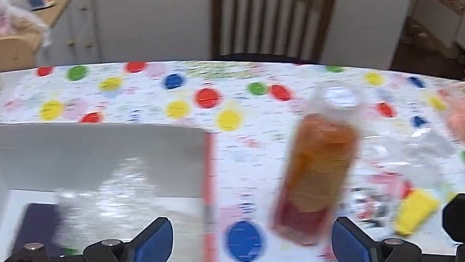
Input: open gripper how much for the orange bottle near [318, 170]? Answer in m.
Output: 0.058 m
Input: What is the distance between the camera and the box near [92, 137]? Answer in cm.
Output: 34.3 cm
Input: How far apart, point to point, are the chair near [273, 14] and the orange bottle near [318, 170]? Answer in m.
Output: 1.058 m
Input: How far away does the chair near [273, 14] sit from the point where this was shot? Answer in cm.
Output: 124.7 cm
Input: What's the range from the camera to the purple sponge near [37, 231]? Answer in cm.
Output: 31.4 cm
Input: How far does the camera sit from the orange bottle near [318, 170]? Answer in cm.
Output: 30.6 cm
